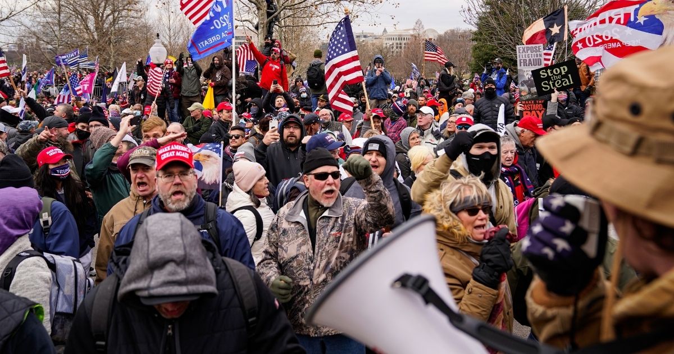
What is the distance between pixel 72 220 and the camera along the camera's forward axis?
15.2 ft

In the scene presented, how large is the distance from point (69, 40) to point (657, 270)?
167 ft

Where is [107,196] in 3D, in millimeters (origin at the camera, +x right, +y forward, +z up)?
(-2390, 6066, -202)

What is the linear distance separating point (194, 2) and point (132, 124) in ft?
7.86

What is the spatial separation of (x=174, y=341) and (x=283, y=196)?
299 centimetres

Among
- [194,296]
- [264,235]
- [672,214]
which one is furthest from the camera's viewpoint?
[264,235]

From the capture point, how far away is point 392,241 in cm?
145

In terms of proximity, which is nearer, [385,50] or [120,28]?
[120,28]

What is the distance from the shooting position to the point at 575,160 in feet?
4.13

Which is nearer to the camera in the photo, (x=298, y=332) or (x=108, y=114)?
(x=298, y=332)

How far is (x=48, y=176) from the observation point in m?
5.80

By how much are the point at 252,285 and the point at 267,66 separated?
1125 cm

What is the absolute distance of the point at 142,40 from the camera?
5509 cm

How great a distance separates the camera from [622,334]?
1250mm

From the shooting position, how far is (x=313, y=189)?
3.99 meters

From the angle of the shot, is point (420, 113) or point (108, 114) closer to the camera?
point (420, 113)

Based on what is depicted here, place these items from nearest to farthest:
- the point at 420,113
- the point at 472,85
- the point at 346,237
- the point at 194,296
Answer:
the point at 194,296 → the point at 346,237 → the point at 420,113 → the point at 472,85

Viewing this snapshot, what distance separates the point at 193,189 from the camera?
391 centimetres

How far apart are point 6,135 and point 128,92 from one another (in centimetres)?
1943

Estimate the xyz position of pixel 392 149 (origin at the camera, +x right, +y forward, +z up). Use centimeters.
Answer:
(51, 529, 25)

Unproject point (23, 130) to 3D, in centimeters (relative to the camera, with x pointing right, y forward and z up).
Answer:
(-542, 1007, 81)

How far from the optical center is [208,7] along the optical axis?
31.0ft

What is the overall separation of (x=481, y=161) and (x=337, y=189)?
44.6 inches
